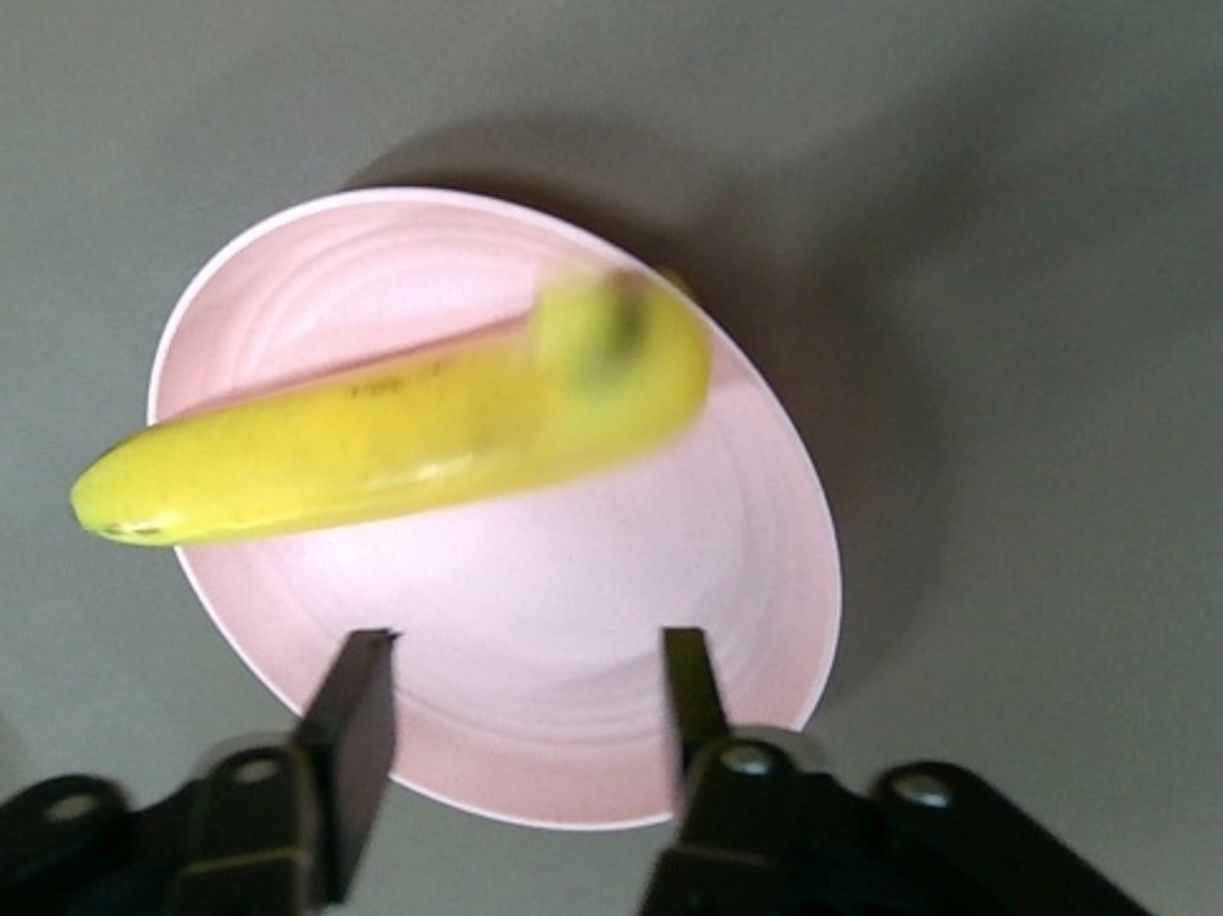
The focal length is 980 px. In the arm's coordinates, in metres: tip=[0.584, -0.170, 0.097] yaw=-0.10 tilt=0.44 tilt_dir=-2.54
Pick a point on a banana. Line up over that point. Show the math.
Banana: at (558, 394)
Where the gripper would land: (673, 410)
Offset right in the picture ~ -0.014 m
Offset up in the picture ~ 0.026 m
Picture right, in the arm's axes = (cos(yaw), sin(yaw)) = (cos(-0.10), sin(-0.10)) = (0.995, -0.100)
Picture up, in the arm's axes = (-sin(yaw), cos(yaw)) = (0.100, 0.995)
Move = offset right * picture right + offset up * picture up = -0.014 * (0.995, -0.100) + 0.026 * (0.100, 0.995) = (-0.011, 0.027) m
Goal = tip + move = (0.584, -0.170) + (-0.011, 0.027) = (0.573, -0.143) m
Distance to move = sqrt((-0.011)**2 + 0.027**2) = 0.029 m
Lined up to begin with (within 0.02 m)? 0.029 >= 0.02, so no
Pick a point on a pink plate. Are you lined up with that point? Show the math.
Pink plate: at (528, 601)
Where the gripper would land: (673, 410)
Offset right in the picture ~ -0.042 m
Offset up in the picture ~ -0.066 m
Picture right, in the arm's axes = (cos(yaw), sin(yaw)) = (cos(-0.10), sin(-0.10)) = (0.995, -0.100)
Picture up, in the arm's axes = (-sin(yaw), cos(yaw)) = (0.100, 0.995)
Move = offset right * picture right + offset up * picture up = -0.042 * (0.995, -0.100) + (-0.066) * (0.100, 0.995) = (-0.048, -0.061) m
Goal = tip + move = (0.584, -0.170) + (-0.048, -0.061) = (0.536, -0.231) m
Distance to move = sqrt((-0.048)**2 + (-0.061)**2) = 0.078 m
Lined up (within 0.02 m)? 0.078 >= 0.02, so no
